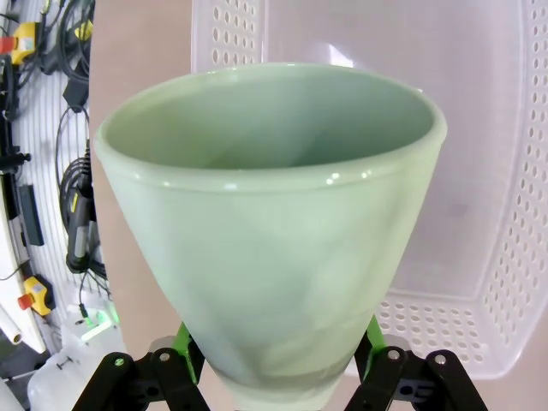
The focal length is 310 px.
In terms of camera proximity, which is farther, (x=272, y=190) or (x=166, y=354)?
(x=166, y=354)

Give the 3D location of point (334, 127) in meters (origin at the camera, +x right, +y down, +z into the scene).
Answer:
(0.021, -0.032, 0.104)

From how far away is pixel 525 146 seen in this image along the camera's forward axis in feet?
0.566

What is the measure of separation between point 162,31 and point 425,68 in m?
0.226

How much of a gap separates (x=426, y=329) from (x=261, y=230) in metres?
0.238

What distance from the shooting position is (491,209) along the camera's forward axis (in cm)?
19.5

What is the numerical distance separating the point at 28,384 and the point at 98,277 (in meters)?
0.278

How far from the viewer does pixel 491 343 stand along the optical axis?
17.2 centimetres

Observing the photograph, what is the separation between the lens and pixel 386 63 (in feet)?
0.634

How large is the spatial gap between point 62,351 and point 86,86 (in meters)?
0.494

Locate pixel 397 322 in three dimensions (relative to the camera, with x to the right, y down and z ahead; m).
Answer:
(0.105, 0.089, 0.240)

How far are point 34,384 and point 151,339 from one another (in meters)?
0.336

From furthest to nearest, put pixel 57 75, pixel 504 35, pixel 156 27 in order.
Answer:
1. pixel 57 75
2. pixel 156 27
3. pixel 504 35

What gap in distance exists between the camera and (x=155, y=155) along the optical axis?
0.298ft

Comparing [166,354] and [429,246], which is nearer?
[166,354]

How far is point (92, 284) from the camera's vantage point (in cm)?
57.3

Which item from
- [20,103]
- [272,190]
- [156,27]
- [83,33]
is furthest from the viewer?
[20,103]

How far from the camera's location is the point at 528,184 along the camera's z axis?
16.8 centimetres

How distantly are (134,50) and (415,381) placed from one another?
1.068 ft

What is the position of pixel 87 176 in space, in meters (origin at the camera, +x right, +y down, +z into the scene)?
(-0.308, -0.067, 0.449)

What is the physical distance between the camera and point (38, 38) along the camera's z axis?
41.6cm

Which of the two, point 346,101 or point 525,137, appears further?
point 525,137

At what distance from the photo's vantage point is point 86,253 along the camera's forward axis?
52.0 centimetres
